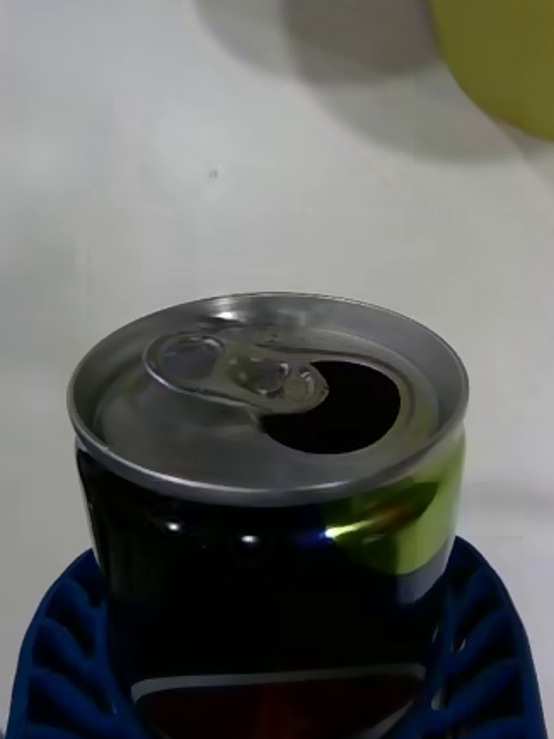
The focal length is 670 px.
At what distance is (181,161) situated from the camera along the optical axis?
387mm

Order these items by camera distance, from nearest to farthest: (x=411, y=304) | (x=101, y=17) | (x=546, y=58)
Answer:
(x=546, y=58), (x=411, y=304), (x=101, y=17)

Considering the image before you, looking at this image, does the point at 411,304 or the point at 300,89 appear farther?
the point at 300,89

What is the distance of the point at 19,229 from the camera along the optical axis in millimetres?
409

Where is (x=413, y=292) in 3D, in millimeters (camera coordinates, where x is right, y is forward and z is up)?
(70, 343, 40)

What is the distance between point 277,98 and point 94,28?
5.53 inches

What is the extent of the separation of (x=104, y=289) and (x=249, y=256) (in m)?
0.089

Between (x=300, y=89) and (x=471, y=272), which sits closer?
(x=471, y=272)

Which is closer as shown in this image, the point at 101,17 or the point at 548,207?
the point at 548,207

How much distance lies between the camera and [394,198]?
1.156 feet

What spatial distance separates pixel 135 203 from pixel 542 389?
0.809ft

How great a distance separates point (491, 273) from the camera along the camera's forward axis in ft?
1.098

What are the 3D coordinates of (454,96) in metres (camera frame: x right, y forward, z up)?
(0.096, 0.352, 0.147)

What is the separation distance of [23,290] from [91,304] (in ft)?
0.158

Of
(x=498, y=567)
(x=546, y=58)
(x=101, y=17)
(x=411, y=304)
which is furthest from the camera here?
(x=101, y=17)

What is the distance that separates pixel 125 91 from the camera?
404 millimetres

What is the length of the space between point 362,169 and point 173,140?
116 millimetres

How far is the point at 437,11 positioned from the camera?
299 mm

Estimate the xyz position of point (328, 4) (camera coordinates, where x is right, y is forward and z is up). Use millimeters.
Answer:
(30, 378, 214)

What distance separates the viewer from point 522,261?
33.2 cm

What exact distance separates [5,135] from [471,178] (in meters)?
0.293

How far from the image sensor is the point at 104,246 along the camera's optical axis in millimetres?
392

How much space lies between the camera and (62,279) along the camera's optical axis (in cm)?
39.6
